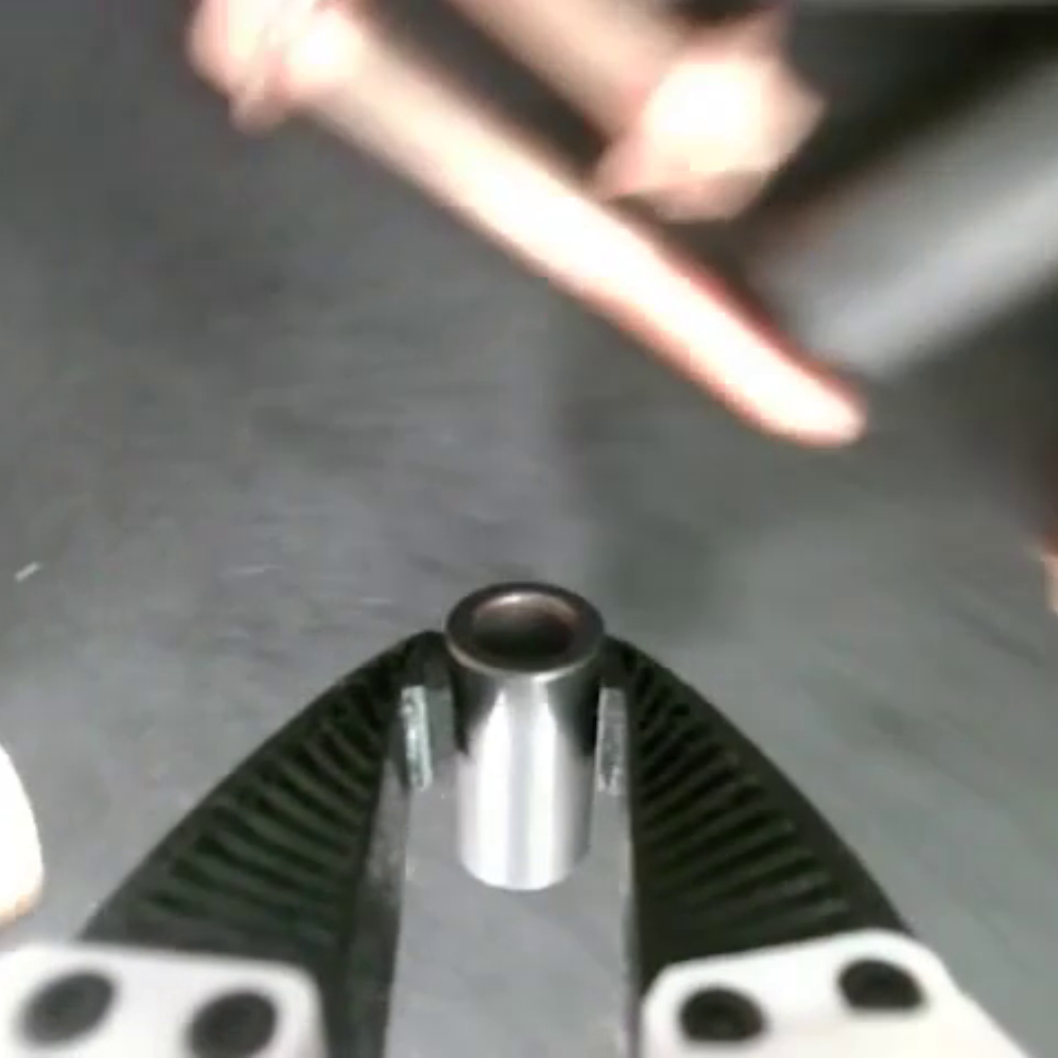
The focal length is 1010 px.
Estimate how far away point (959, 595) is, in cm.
13.5
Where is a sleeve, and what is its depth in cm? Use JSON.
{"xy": [992, 174], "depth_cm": 10.4}
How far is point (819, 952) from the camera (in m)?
0.08
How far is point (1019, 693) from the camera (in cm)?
14.2
